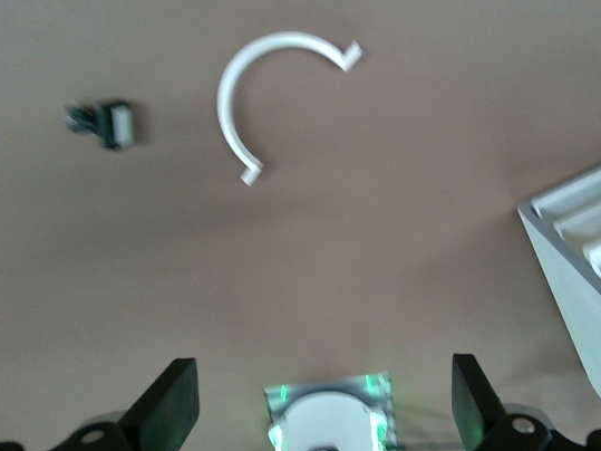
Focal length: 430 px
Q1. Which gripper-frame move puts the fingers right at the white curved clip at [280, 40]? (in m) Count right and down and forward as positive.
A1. (-0.068, -0.204, +0.304)

